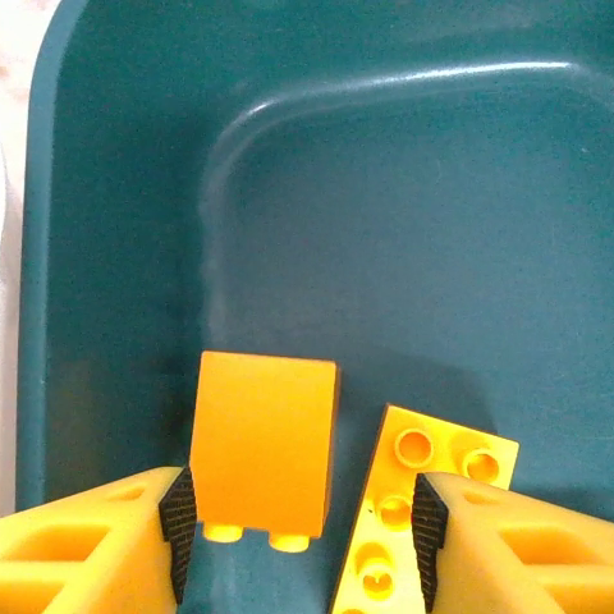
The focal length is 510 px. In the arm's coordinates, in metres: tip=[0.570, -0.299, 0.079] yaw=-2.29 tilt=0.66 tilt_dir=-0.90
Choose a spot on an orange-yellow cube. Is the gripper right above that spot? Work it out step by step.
Orange-yellow cube: pixel (266, 408)
Spot straight below the gripper: (291, 479)
Offset right in the image ≈ -0.006 m
Offset up in the image ≈ 0.016 m
Image right, in the arm's axes = (cos(yaw), sin(yaw)) = (cos(-2.29), sin(-2.29)) = (-0.659, -0.752)
Image up, in the arm's axes = (-sin(yaw), cos(yaw)) = (0.752, -0.659)
Move = offset right * image right + offset up * image up = -0.006 * (-0.659, -0.752) + 0.016 * (0.752, -0.659) = (0.016, -0.006) m
New position = tip + move = (0.570, -0.299) + (0.016, -0.006) = (0.586, -0.305) m
Length of the move = sqrt(0.016^2 + (-0.006)^2) = 0.017 m
Lined up (within 0.02 m)? 0.017 < 0.02, so yes
